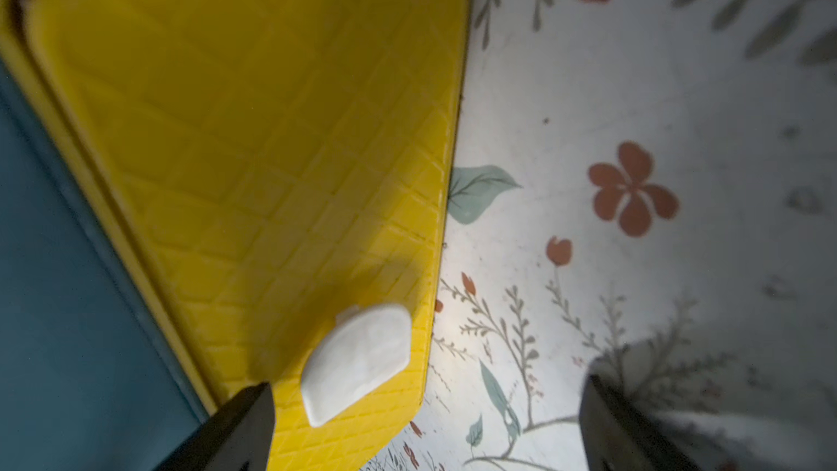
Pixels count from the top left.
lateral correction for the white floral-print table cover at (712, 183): right
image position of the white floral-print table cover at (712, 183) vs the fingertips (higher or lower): higher
